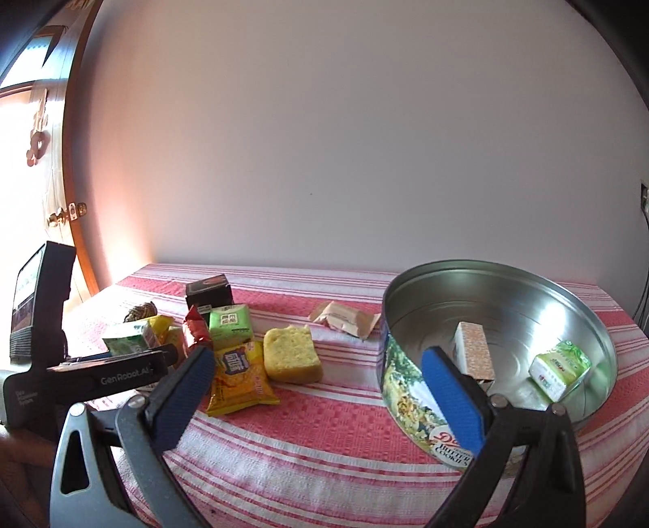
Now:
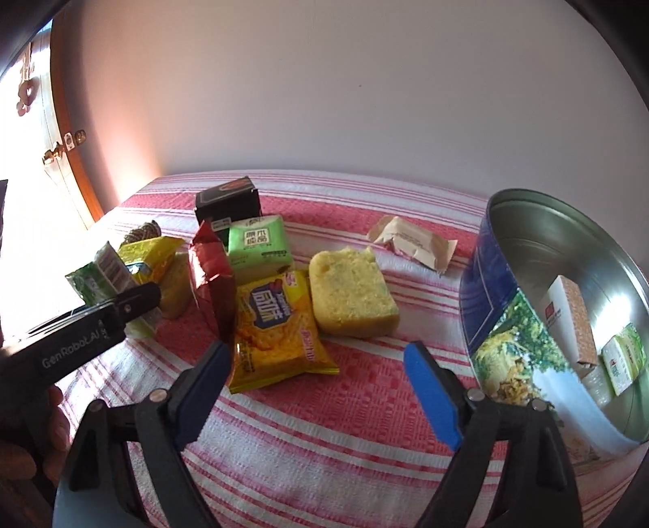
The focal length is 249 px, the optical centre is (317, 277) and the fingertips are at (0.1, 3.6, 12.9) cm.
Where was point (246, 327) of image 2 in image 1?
[220, 375]
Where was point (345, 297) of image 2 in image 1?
[284, 356]
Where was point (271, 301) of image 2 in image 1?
[237, 359]
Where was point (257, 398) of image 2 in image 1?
[225, 420]
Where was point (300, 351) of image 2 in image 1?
[253, 387]
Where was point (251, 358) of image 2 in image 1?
[222, 392]
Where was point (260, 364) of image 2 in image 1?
[228, 395]
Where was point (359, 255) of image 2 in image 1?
[298, 330]
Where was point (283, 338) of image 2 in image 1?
[243, 380]
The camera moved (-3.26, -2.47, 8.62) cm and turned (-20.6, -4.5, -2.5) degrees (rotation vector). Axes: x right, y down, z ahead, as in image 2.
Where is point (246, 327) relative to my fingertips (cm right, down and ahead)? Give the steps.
In image 1: (220, 375)
Lens distortion: too large to triangulate
Estimated depth ≈ 14.1 cm
Right of the camera ≈ -4.2 cm
Down from the camera ≈ 3.0 cm
Offset = (right, down, depth) - fingertips = (-4.2, 3.0, 14.1) - (0.1, 3.6, 12.9) = (-4.3, -0.6, 1.2) cm
Between the fingers? maybe
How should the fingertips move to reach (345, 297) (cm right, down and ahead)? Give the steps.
In image 1: (284, 356)
Lens distortion: small
Corrected for the turn = (284, 356) rotated by (20.6, 4.5, 2.5) degrees = (304, 263)
Disparity in x = 304 - 345 = -41 px
Pixels from centre = 304 - 317 = -13 px
Depth = (focal length × move right - pixels from centre × move ahead) / disparity = (249 × (-3.26) - (-13) × 8.62) / (-41) = (-811.74 - (-112.06)) / (-41) = -699.68 / (-41) = 17.1 cm
Right of the camera = (x - centre x) × depth / focal length = (345 - 317) × 17.1 / 249 = 1.9 cm
Down from the camera = (y - centre y) × depth / focal length = (297 - 277) × 17.1 / 249 = 1.4 cm
Offset = (right, down, depth) - fingertips = (1.9, 1.4, 17.1) - (0.1, 3.6, 12.9) = (1.8, -2.2, 4.2) cm
Between the fingers? no
